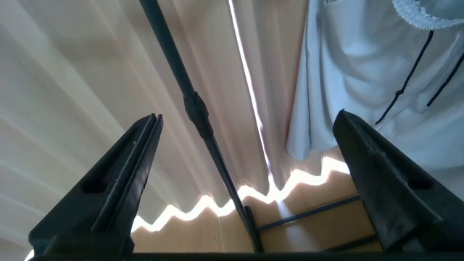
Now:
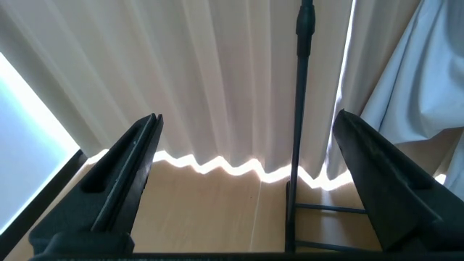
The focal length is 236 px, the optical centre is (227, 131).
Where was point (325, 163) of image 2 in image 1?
[270, 176]
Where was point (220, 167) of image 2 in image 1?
[173, 217]
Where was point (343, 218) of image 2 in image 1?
[304, 223]
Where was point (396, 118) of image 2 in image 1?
[317, 133]
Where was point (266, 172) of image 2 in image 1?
[219, 205]
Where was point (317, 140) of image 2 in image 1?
[257, 161]
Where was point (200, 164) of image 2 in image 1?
[151, 222]
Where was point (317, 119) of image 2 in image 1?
[249, 145]
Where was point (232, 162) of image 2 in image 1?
[182, 208]
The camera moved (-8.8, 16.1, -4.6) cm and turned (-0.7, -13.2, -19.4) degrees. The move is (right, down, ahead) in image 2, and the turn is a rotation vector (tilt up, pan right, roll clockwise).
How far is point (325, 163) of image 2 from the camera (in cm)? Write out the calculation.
Match in image 1: (270, 176)
Lens distortion: small
Corrected for the turn = (270, 176) rotated by (0.7, 13.2, 19.4) degrees = (310, 198)
Shift in y = 198 − 163 = 35 px
Pixels from centre = 198 − 131 = 67 px
Depth = (focal length × move down − pixels from centre × move ahead) ÷ shift = (236 × 16.1 − 67 × (-4.6)) ÷ 35 = (3799.6 − (-308.2)) ÷ 35 = 4107.8 ÷ 35 = 117.4 cm
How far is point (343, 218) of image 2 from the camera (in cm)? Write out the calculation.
Match in image 1: (304, 223)
Lens distortion: small
Corrected for the turn = (304, 223) rotated by (0.7, 13.2, 19.4) degrees = (329, 260)
Shift in y = 260 − 218 = 42 px
Pixels from centre = 260 − 131 = 129 px
Depth = (focal length × move down − pixels from centre × move ahead) ÷ shift = (236 × 16.1 − 129 × (-4.6)) ÷ 42 = (3799.6 − (-593.4)) ÷ 42 = 4393 ÷ 42 = 104.6 cm
